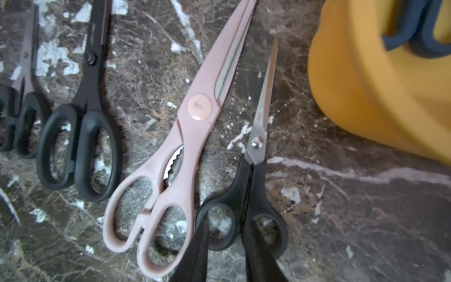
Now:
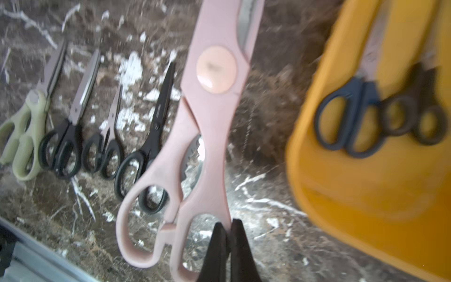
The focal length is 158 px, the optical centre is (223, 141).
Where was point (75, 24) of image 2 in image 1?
out of view
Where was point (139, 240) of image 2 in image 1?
[87, 246]
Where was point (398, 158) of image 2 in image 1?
out of view
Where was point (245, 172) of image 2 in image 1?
[241, 118]
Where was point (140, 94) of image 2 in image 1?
[66, 14]
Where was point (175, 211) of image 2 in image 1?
moved
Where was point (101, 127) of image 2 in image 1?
[13, 76]
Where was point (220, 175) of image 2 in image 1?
moved
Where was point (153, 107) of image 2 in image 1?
[87, 33]
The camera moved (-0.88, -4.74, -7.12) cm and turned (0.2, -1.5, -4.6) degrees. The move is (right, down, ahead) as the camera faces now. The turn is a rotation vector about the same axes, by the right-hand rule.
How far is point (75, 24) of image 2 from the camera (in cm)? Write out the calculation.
Match in image 1: out of view, so can't triangulate
Depth ≈ 21.2 cm
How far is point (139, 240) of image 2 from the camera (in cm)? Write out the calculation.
Match in image 1: (87, 246)
Lens distortion: small, but non-square pixels can throw off triangulation
Depth ≈ 21.0 cm
